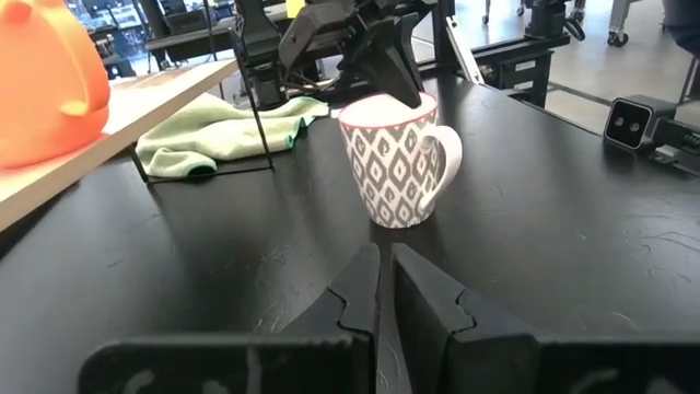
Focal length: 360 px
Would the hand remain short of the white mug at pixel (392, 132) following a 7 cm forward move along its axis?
Yes

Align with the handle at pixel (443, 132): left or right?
right

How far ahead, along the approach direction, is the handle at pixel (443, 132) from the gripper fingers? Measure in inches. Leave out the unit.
7

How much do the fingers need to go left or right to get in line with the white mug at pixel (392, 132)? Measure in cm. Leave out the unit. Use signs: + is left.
-2

